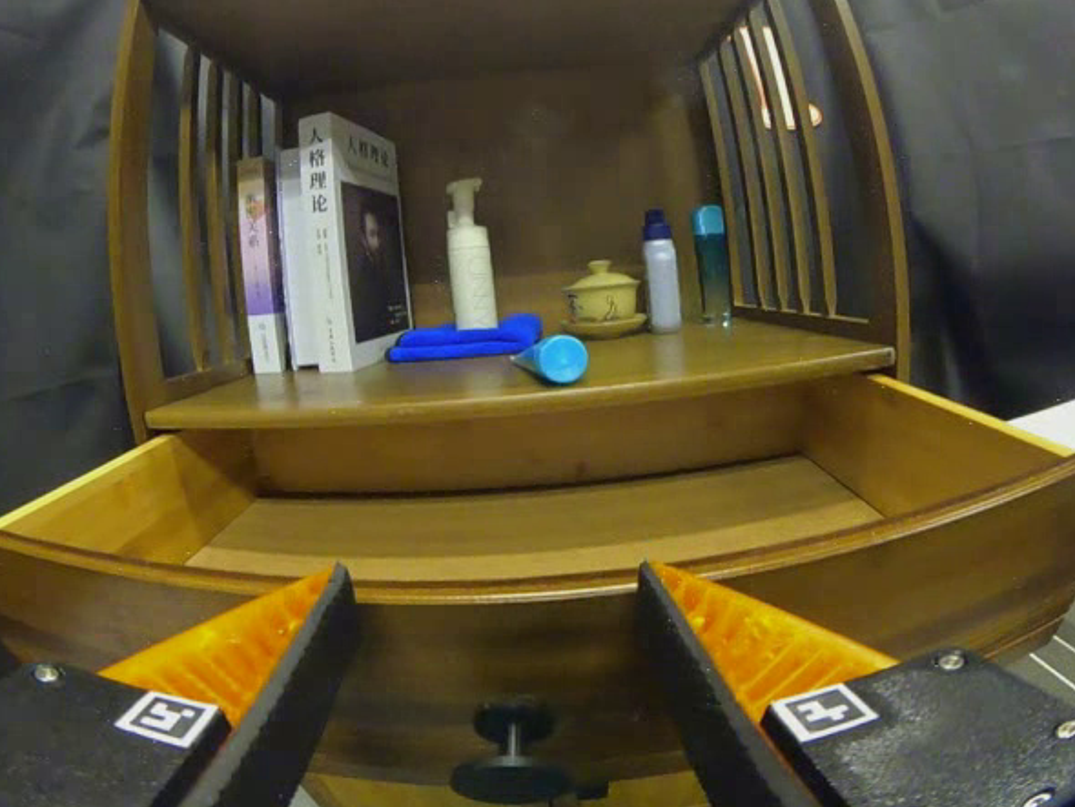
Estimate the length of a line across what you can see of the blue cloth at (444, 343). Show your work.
Real size ≈ 14.6 cm
Opposite edges: (389, 352), (541, 330)
Size in the image = √((541 − 389)² + (352 − 330)²) = 154 px
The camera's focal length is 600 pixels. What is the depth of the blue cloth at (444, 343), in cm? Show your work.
Depth = focal length × real size / size in the image = 600 × 14.6 / 154 = 56.9 cm
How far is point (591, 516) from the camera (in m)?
0.412
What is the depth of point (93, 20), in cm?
90.2
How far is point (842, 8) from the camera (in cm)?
31.5
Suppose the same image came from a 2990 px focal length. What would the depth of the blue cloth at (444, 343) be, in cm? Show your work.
Depth = focal length × real size / size in the image = 2990 × 14.6 / 154 = 283.5 cm
